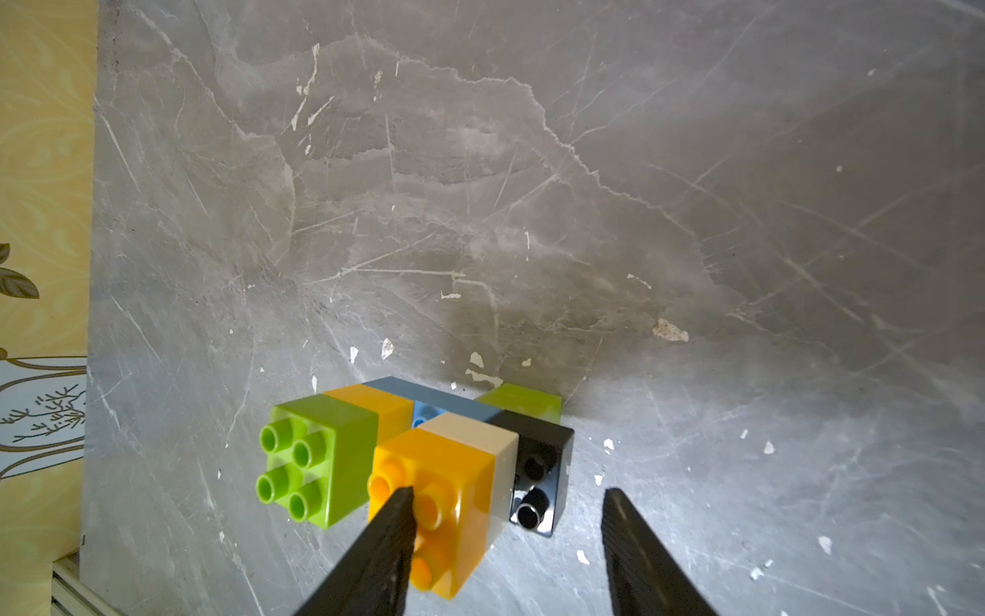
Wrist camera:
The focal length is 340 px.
1. What's the distance between the gripper's fingertips and the lime green brick at 525,401? Answer in inches.
2.7 inches.
